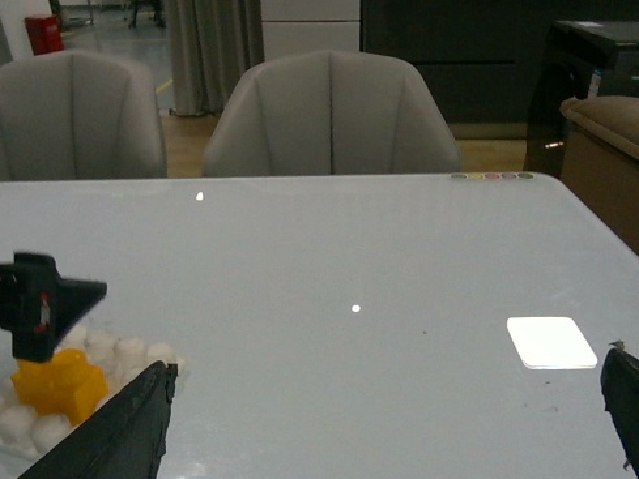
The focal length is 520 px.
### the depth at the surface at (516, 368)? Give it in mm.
Roughly 478mm.

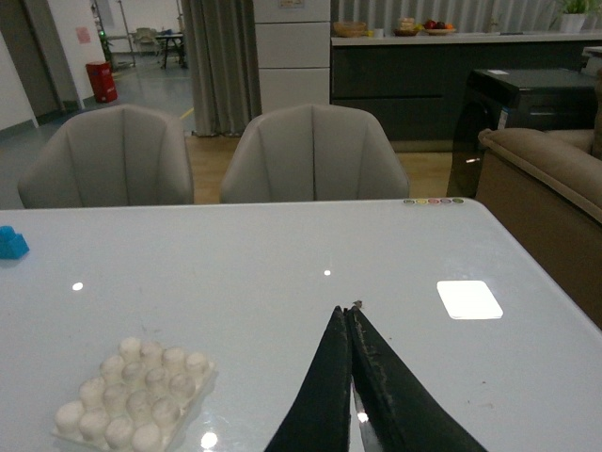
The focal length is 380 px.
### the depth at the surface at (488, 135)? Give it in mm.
Roughly 1635mm.

